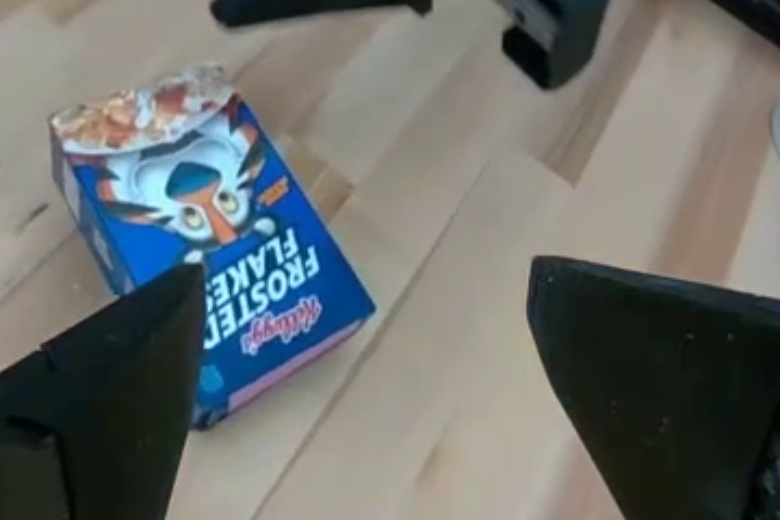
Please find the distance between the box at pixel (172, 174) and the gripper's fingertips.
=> Something like 15.4 cm.
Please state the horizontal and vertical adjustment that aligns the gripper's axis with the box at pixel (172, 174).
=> Shift 5.7 cm to the left and 3.2 cm down.
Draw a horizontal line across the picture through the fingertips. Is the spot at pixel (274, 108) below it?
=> No.
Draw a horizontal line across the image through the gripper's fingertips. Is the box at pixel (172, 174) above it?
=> Yes.
